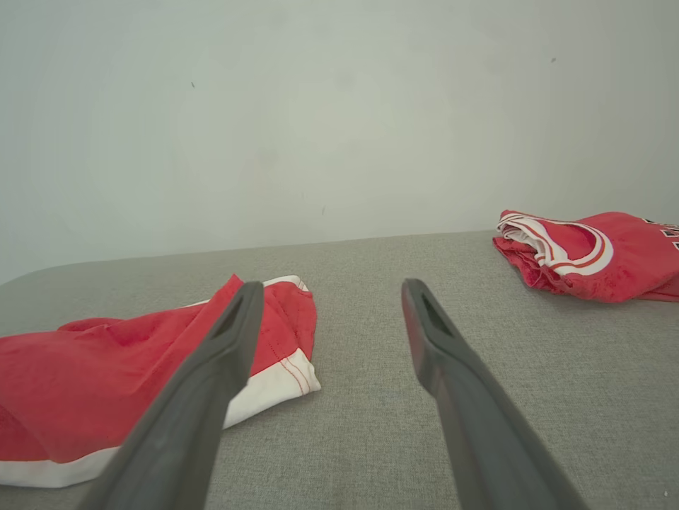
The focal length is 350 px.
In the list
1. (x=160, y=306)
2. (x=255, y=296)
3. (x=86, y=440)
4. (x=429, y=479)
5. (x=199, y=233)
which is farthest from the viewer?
(x=199, y=233)

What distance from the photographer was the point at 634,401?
0.20 metres

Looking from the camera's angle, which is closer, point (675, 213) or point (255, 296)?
point (255, 296)

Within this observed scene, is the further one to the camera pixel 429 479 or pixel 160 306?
pixel 160 306

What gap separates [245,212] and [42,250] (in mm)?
531

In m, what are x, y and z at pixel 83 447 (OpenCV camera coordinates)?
(-0.161, 0.120, 0.205)

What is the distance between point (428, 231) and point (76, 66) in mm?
689

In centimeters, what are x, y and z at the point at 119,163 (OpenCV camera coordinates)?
(-42.4, -17.5, 67.9)

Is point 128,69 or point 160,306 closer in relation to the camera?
point 160,306

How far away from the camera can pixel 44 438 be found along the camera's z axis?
203 millimetres

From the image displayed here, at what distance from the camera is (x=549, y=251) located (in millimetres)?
303

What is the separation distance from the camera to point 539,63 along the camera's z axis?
509 millimetres

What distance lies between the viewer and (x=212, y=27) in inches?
22.10

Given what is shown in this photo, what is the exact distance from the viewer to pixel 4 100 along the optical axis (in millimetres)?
667

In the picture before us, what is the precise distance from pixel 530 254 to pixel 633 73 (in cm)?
37.6

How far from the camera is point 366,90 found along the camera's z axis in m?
0.56

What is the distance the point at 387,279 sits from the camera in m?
0.37

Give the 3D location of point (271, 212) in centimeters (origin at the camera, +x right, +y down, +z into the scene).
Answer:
(-12.8, -8.0, 67.1)

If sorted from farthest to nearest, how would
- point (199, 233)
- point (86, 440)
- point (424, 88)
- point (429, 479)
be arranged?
point (199, 233)
point (424, 88)
point (86, 440)
point (429, 479)

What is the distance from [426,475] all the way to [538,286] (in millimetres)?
204

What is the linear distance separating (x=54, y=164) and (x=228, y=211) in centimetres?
37.6

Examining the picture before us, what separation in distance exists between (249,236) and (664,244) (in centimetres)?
62.1

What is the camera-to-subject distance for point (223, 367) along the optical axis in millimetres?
78
